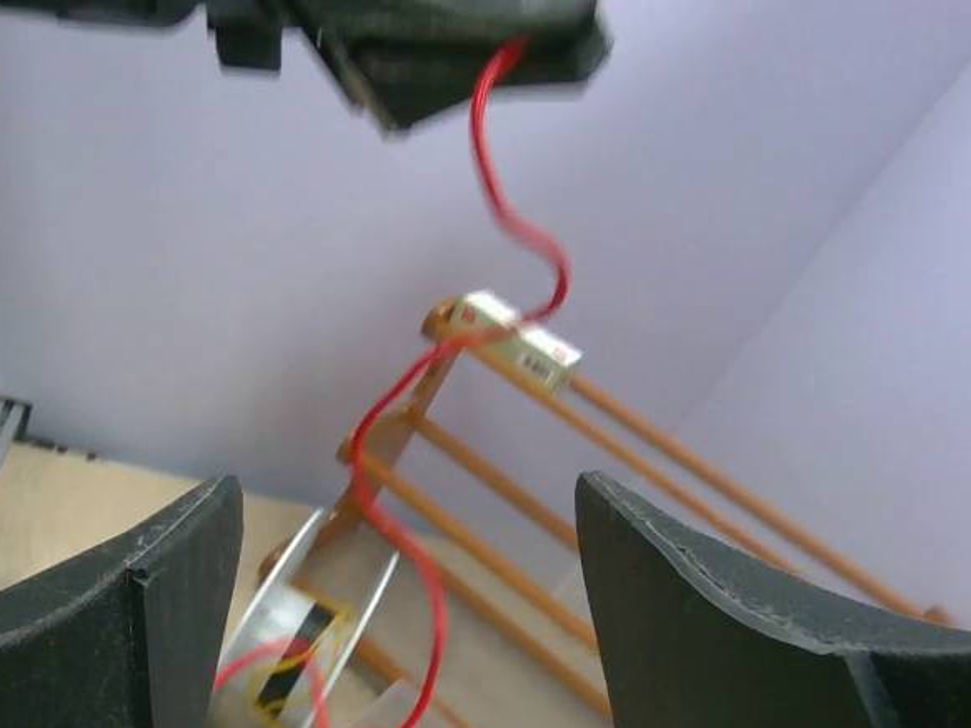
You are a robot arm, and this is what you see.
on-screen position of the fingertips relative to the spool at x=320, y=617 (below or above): Above.
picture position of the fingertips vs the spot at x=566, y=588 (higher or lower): Higher.
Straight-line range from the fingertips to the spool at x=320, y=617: 14.9 inches.
